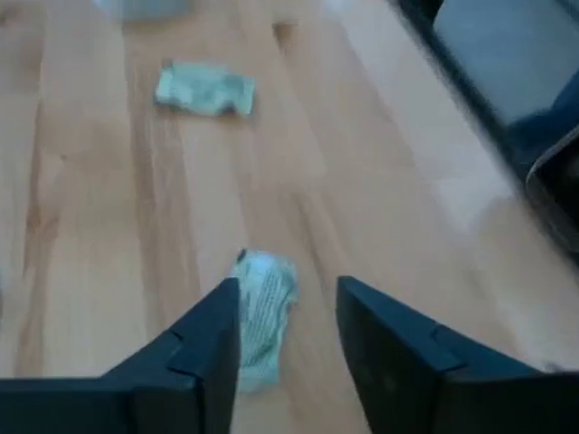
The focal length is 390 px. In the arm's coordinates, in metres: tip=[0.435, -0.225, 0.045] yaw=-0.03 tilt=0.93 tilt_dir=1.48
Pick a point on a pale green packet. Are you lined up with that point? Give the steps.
Pale green packet: at (199, 88)
Where the gripper would land if lowered straight down: (267, 335)
Gap right in the image ≈ -0.034 m
Gap up in the image ≈ 0.133 m
Image right, in the arm's axes = (cos(yaw), sin(yaw)) = (cos(-0.03), sin(-0.03)) = (1.000, -0.030)
Image up, in the arm's axes = (-sin(yaw), cos(yaw)) = (0.030, 1.000)
Move = gap right · image right + gap up · image up = -0.034 · (1.000, -0.030) + 0.133 · (0.030, 1.000) = (-0.030, 0.134) m
Target = tip + move = (0.435, -0.225) + (-0.030, 0.134) = (0.405, -0.091) m
Distance to move = √((-0.030)² + 0.134²) = 0.137 m
Lined up (within 0.02 m)? 0.137 ≥ 0.02, so no
